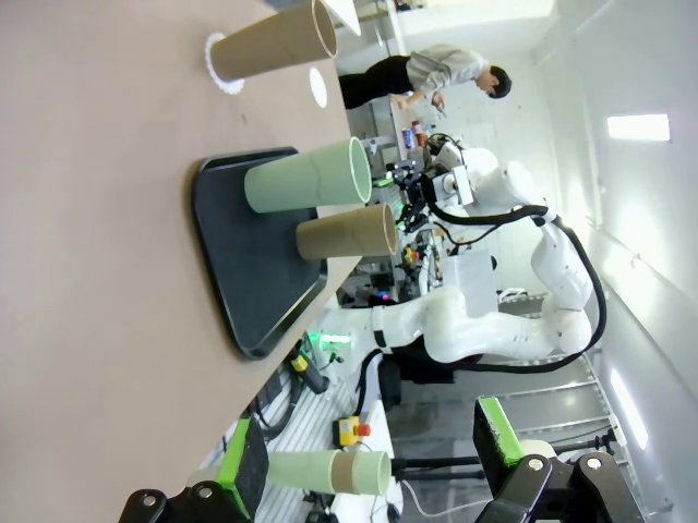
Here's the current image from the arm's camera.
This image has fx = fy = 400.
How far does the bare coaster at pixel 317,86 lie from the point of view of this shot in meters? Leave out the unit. 0.86
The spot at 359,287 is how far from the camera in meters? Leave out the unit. 2.87
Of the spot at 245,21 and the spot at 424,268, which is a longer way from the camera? spot at 424,268
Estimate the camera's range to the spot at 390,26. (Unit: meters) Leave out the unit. 3.18
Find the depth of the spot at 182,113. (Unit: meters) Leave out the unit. 0.41
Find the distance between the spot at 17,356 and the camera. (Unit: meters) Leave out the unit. 0.20
